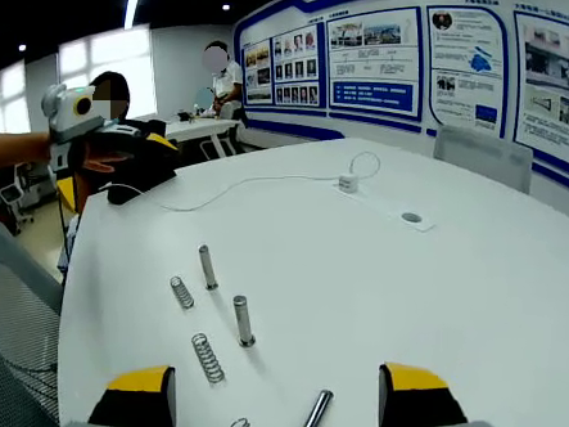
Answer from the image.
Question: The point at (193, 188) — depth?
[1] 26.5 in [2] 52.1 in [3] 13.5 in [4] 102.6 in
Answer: [1] 26.5 in

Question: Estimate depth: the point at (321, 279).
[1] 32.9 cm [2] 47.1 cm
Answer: [1] 32.9 cm

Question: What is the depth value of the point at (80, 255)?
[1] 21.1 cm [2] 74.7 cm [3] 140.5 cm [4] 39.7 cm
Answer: [4] 39.7 cm

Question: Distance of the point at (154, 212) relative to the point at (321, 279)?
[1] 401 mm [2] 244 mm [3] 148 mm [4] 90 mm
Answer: [1] 401 mm

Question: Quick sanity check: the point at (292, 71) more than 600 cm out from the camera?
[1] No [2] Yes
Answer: [1] No

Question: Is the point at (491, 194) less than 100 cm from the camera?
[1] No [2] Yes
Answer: [2] Yes

